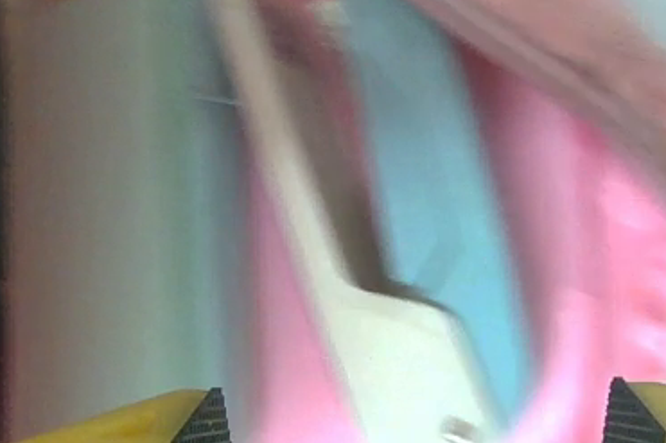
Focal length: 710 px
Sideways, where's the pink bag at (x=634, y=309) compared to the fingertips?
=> Around 6.4 cm right.
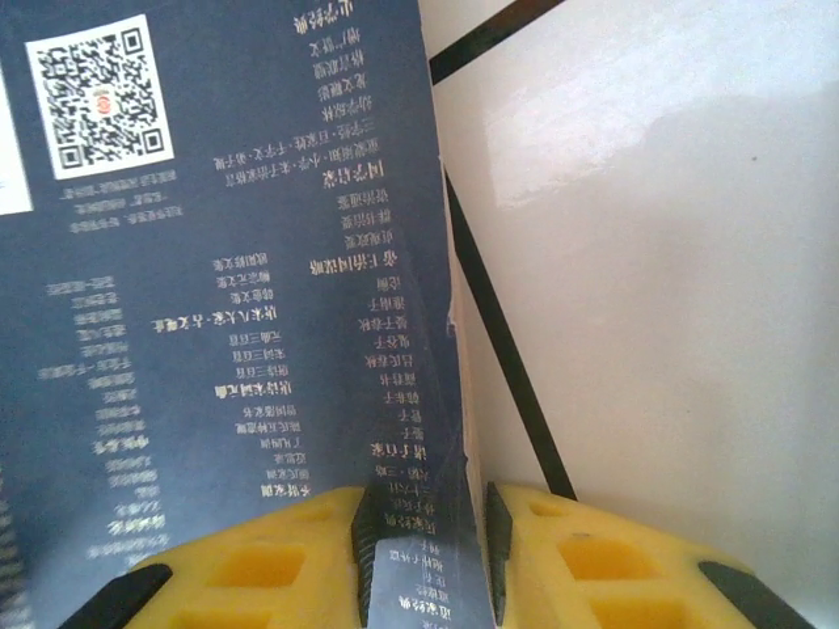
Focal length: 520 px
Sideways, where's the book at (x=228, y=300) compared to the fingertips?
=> Around 3.6 cm left.
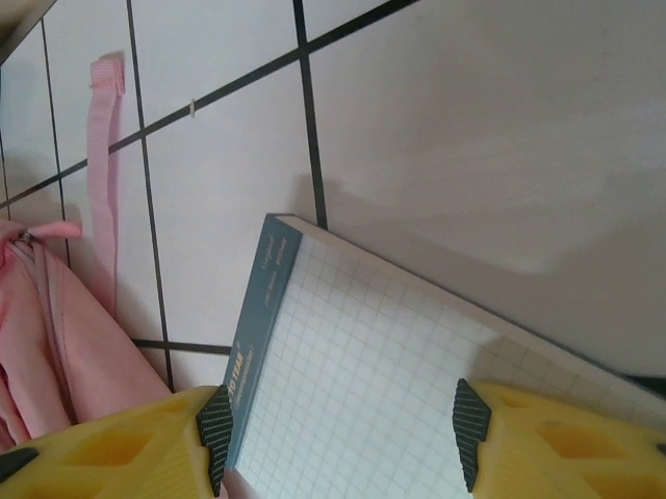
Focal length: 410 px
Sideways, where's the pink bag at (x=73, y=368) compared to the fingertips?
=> Around 12.1 cm left.
